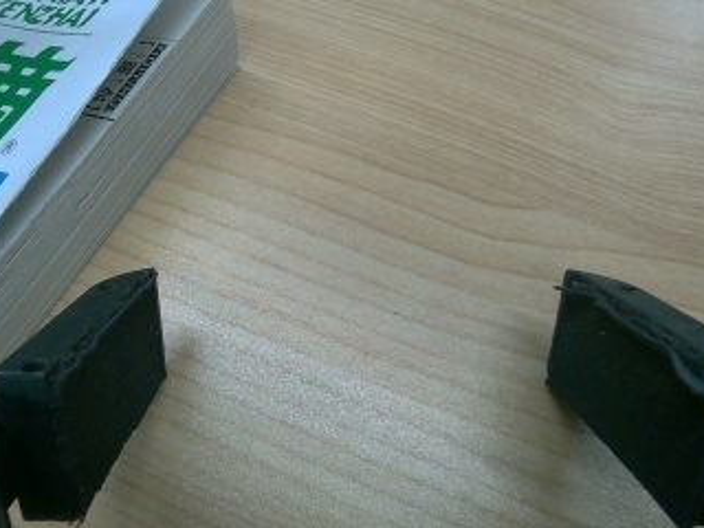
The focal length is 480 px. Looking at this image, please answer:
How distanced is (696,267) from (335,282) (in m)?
0.086

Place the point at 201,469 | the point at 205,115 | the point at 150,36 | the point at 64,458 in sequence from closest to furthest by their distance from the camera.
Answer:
the point at 64,458, the point at 201,469, the point at 150,36, the point at 205,115

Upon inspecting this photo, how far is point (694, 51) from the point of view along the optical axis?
157 millimetres

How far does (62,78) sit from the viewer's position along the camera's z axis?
0.101 m

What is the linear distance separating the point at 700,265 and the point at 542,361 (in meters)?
0.049

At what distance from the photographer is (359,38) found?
152mm

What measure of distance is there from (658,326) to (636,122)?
0.093m

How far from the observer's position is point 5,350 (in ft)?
0.303

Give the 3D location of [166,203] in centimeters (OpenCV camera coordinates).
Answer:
(-4.8, -1.6, 11.9)

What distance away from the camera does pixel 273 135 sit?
0.132 meters

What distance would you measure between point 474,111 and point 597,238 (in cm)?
4.9

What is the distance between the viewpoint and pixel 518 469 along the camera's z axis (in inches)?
3.76

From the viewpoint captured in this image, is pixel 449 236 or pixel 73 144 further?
pixel 449 236

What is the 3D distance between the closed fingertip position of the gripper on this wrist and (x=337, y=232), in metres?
0.018

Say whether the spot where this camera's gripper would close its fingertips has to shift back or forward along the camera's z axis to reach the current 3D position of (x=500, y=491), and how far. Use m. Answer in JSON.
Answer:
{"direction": "back", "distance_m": 0.019}

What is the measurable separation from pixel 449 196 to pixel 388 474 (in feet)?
0.226

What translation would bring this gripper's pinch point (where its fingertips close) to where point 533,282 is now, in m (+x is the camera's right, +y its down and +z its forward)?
(0.043, -0.004, 0.003)

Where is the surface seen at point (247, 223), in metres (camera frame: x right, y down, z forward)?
(-0.026, -0.010, 0.118)

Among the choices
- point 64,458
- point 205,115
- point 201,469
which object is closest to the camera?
point 64,458

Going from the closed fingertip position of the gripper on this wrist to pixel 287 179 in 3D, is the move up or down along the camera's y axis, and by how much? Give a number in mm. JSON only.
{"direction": "up", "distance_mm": 31}

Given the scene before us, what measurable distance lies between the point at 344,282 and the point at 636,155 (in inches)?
3.52

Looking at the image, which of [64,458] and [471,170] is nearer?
[64,458]

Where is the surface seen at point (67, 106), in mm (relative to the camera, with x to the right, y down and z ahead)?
(-61, -33, 96)

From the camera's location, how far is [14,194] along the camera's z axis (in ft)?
0.280

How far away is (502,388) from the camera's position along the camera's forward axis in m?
0.103

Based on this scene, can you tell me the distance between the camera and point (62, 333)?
6.4cm

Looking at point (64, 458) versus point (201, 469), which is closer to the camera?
point (64, 458)
